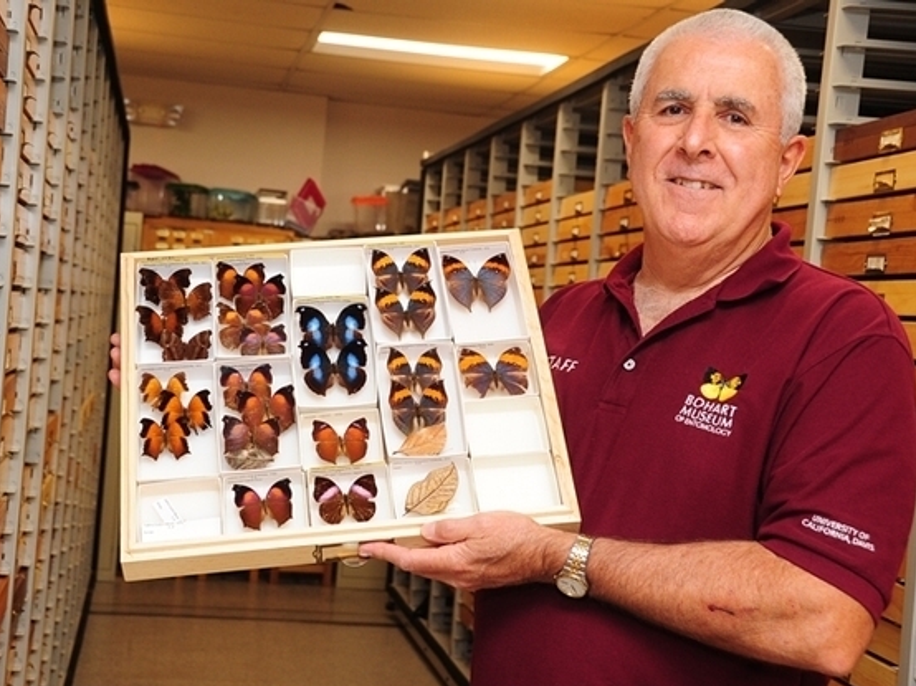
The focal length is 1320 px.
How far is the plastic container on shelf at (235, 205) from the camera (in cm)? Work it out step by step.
Opposite edges: (208, 203), (257, 207)
Real size ≈ 35.5 cm
Apparent size = sqrt((257 - 208)^2 + (207 - 203)^2) = 49 px
Distance = focal length * real size / apparent size = 1320 * 35.5 / 49 = 956.3 cm
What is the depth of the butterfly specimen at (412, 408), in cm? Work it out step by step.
Opposite edges: (388, 402), (447, 402)
Real size ≈ 9.2 cm
Apparent size = 447 - 388 = 59 px
Distance = focal length * real size / apparent size = 1320 * 9.2 / 59 = 205.8 cm
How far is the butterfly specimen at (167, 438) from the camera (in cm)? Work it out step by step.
Opposite edges: (139, 433), (190, 433)
Real size ≈ 7.7 cm
Apparent size = 190 - 139 = 51 px
Distance = focal length * real size / apparent size = 1320 * 7.7 / 51 = 199.3 cm
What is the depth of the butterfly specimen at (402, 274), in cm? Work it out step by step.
Opposite edges: (371, 267), (430, 267)
Real size ≈ 9.7 cm
Apparent size = 430 - 371 = 59 px
Distance = focal length * real size / apparent size = 1320 * 9.7 / 59 = 217.0 cm
